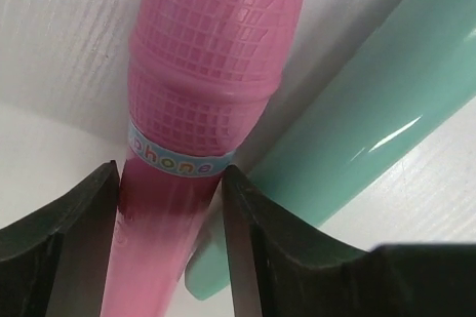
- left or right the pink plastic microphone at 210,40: right
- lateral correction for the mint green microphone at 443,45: right
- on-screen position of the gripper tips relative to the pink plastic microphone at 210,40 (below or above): below
